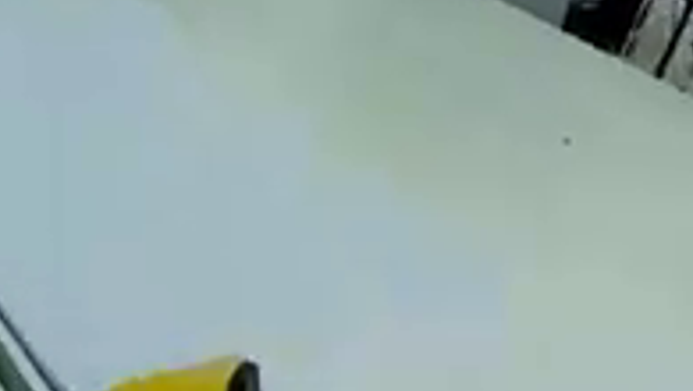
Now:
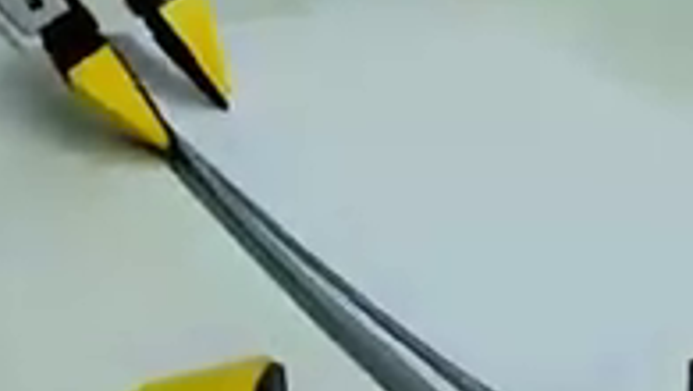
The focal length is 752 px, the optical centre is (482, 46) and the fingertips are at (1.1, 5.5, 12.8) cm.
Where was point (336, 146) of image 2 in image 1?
[18, 125]
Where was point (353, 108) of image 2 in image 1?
[49, 89]
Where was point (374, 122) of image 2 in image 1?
[64, 108]
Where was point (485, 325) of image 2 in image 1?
[97, 334]
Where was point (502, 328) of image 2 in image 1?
[113, 341]
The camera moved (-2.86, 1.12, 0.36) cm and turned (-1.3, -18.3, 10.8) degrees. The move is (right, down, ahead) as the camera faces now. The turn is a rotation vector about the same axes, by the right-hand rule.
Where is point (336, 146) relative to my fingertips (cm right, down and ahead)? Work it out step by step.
Same point in image 1: (18, 125)
Lens distortion: too large to triangulate
Estimated depth ~ 27.8 cm
Right of the camera = (x - centre x) * depth / focal length = (336 - 482) * 27.8 / 752 = -5.4 cm
Down from the camera = (y - centre y) * depth / focal length = (146 - 46) * 27.8 / 752 = 3.7 cm
Offset = (right, down, depth) - fingertips = (-5.4, 3.7, 27.8) - (1.1, 5.5, 12.8) = (-6.5, -1.8, 15.0) cm
Is that point where the fingertips would close? no
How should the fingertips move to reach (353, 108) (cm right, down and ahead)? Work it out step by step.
Same point in image 1: (49, 89)
Lens distortion: too large to triangulate
Estimated depth ~ 32.0 cm
Right of the camera = (x - centre x) * depth / focal length = (353 - 482) * 32.0 / 752 = -5.5 cm
Down from the camera = (y - centre y) * depth / focal length = (108 - 46) * 32.0 / 752 = 2.6 cm
Offset = (right, down, depth) - fingertips = (-5.5, 2.6, 32.0) - (1.1, 5.5, 12.8) = (-6.6, -2.9, 19.2) cm
Is that point where the fingertips would close? no
